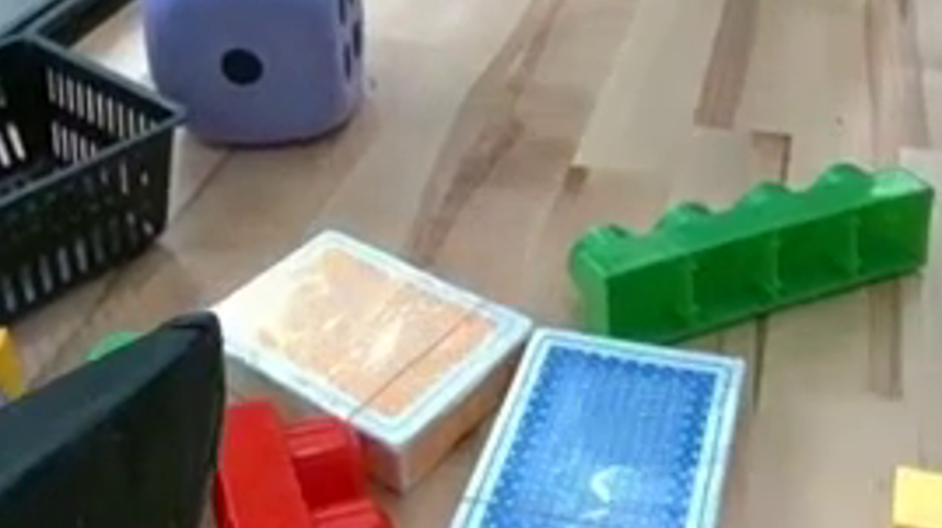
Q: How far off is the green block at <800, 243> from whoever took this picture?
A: 37.8 centimeters.
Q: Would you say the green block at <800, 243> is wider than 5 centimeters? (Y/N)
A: N.
